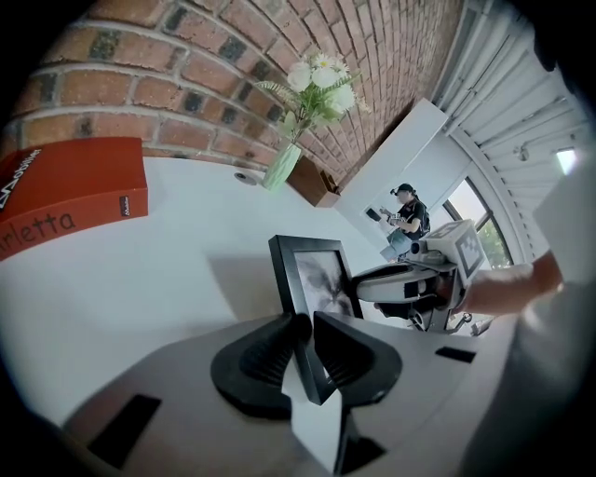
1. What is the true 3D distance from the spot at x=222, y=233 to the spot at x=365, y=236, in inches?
Around 45.4 inches.
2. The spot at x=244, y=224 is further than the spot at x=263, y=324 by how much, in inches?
Looks like 4.6 inches.
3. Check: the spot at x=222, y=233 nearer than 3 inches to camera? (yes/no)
no
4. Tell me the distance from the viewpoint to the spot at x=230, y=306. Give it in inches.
Roughly 4.6 inches.
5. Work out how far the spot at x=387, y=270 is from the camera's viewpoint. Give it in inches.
Somewhere near 7.5 inches.
